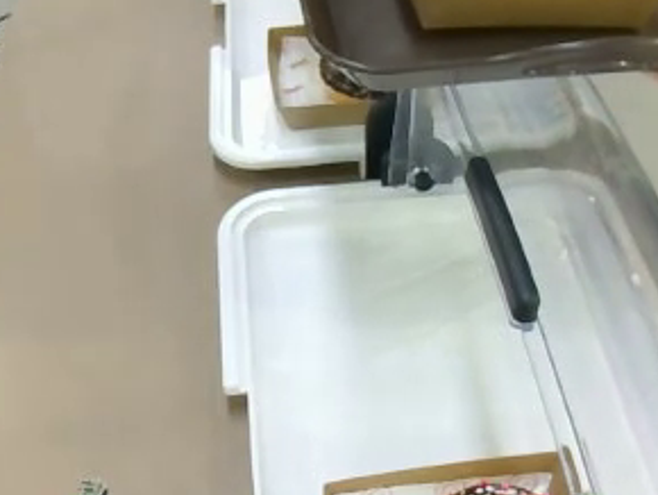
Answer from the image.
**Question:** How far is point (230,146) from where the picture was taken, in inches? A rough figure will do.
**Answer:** 27 in

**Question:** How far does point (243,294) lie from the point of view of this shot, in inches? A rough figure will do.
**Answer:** 22 in

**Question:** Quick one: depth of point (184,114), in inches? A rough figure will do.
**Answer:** 29 in

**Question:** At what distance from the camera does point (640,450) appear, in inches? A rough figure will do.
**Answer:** 19 in

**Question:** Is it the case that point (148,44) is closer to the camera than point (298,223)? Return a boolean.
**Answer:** false

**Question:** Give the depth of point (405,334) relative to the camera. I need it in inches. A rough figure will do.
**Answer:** 22 in

